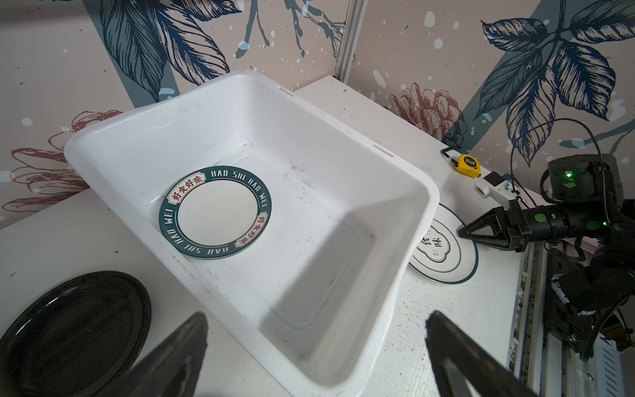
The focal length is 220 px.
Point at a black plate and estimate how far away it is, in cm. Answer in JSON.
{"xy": [71, 343], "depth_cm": 27.3}
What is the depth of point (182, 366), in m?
0.078
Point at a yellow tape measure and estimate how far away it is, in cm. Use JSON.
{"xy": [468, 166], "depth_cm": 59.0}
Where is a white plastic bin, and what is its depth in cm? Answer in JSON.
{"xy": [301, 295], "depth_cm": 35.2}
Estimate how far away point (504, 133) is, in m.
0.621
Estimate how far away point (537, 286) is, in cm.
44.3
